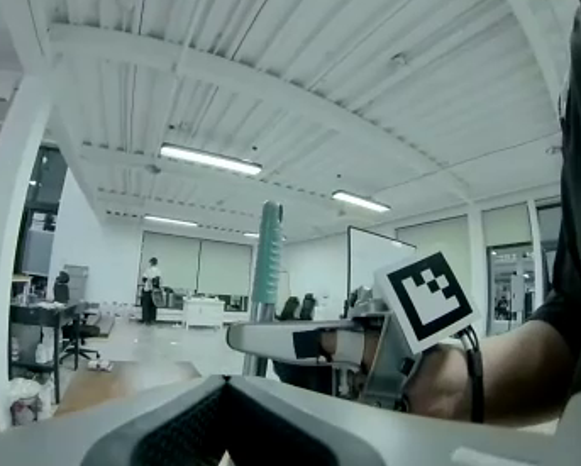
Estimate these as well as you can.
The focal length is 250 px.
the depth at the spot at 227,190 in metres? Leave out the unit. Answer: 4.31
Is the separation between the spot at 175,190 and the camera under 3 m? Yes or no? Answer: no
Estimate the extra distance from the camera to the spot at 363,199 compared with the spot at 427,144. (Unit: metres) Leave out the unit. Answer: 0.85
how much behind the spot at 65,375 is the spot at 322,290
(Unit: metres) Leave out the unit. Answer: 3.65
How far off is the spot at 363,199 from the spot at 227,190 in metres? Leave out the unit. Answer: 2.20
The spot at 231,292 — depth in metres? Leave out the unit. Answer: 5.57
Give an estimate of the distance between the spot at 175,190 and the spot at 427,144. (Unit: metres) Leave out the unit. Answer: 3.92
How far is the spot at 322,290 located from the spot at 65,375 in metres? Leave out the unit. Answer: 4.72
